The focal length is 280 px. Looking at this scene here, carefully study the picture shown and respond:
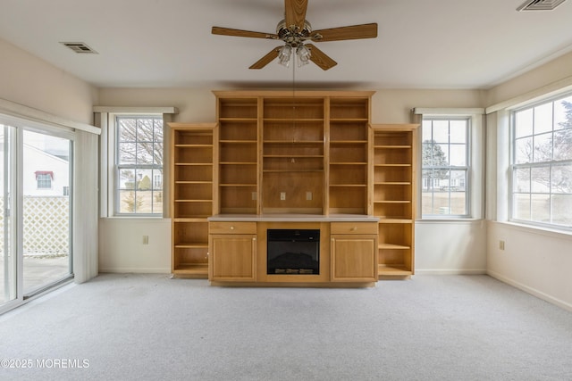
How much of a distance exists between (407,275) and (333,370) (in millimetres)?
2318

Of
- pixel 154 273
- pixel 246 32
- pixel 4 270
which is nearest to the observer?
pixel 246 32

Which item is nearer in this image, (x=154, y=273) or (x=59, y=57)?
(x=59, y=57)

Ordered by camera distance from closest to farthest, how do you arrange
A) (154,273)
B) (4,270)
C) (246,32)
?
(246,32), (4,270), (154,273)

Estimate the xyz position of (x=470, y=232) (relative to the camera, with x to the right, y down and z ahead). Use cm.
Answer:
(276, 63, 412)

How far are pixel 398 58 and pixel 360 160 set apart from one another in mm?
1444

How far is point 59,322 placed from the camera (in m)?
2.62

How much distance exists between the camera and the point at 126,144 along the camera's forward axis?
4203 mm

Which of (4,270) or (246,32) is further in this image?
(4,270)

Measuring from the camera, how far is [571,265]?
9.57 ft

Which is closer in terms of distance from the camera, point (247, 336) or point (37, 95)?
point (247, 336)

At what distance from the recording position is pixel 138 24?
8.19 feet

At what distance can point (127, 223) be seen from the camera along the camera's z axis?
4.12 meters

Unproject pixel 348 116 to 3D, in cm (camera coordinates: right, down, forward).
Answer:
(94, -112, 416)

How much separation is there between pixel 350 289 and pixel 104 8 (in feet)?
12.5

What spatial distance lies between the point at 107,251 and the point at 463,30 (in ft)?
17.0

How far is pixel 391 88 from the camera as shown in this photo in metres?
4.13

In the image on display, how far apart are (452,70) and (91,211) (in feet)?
17.0

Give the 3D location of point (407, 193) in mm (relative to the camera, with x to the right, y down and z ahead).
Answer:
(1777, 39, 4023)

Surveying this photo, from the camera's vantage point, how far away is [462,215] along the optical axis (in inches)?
166

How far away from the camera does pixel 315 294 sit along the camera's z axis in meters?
3.37

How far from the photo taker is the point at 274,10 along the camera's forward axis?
229 centimetres

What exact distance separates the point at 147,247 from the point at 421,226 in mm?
4123
